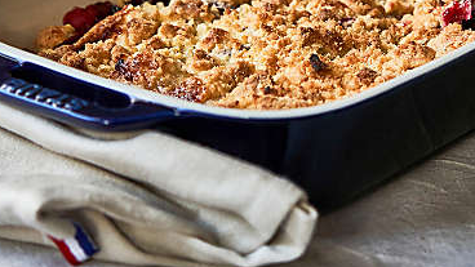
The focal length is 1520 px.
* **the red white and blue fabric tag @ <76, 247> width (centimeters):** 2.1
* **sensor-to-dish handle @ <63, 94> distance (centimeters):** 66.4
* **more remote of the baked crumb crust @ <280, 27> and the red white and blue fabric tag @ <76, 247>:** baked crumb crust
